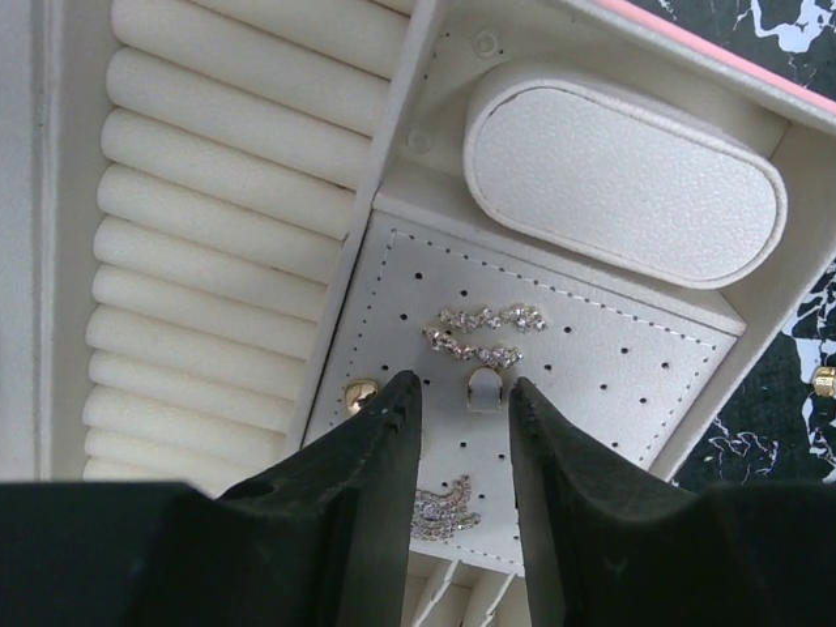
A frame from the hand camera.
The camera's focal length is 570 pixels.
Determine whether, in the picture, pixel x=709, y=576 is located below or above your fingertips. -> below
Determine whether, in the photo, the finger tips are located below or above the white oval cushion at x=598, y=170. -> below
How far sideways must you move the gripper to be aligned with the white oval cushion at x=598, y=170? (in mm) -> right 28
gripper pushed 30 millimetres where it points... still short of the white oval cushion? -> no
